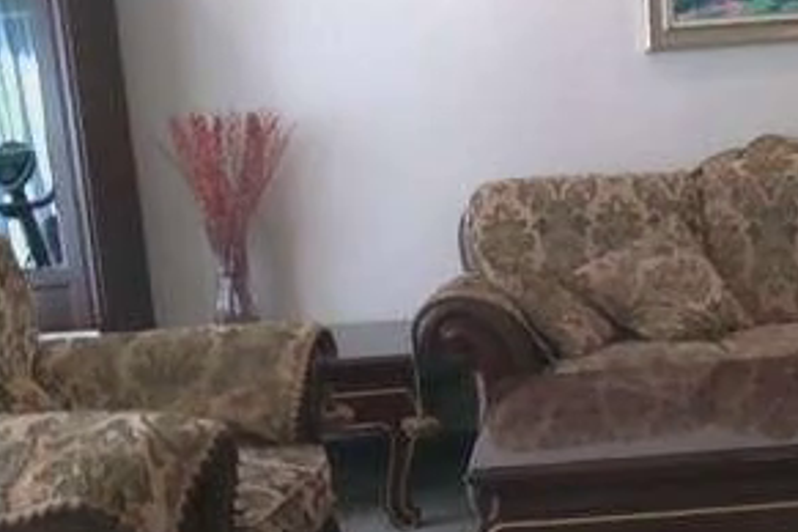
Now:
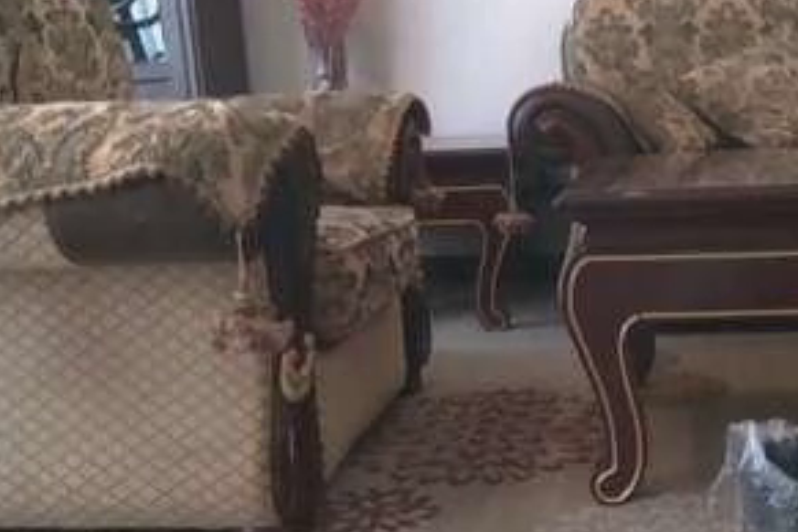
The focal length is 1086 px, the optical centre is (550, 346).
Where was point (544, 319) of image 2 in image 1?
[453, 513]
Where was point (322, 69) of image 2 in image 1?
[224, 268]
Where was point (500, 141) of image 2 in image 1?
[405, 345]
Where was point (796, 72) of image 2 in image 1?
[685, 263]
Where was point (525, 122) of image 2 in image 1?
[429, 330]
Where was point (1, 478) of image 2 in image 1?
out of view
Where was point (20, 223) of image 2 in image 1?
out of view
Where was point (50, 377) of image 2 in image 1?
out of view
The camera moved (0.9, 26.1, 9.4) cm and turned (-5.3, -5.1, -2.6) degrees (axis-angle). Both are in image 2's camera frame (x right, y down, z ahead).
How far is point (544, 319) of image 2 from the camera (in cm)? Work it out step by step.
In image 1: (453, 513)
Lens distortion: small
Corrected for the turn = (453, 513) rotated by (5.3, 5.1, 2.6) degrees = (545, 408)
Parallax in y = 408 - 319 = 89 px
Pixels from centre = 408 - 346 = 62 px
Depth = (focal length × move down - pixels from centre × move ahead) / parallax = (1086 × 26.1 - 62 × 9.4) / 89 = (28344.6 - 582.8) / 89 = 27761.8 / 89 = 311.9 cm
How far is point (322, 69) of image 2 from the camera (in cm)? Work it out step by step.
In image 1: (224, 268)
Lens distortion: small
Corrected for the turn = (224, 268) rotated by (5.3, 5.1, 2.6) degrees = (330, 156)
Parallax in y = 156 - 69 = 87 px
Pixels from centre = 156 - 346 = -190 px
Depth = (focal length × move down - pixels from centre × move ahead) / parallax = (1086 × 26.1 - (-190) × 9.4) / 87 = (28344.6 - (-1786)) / 87 = 30130.6 / 87 = 346.3 cm
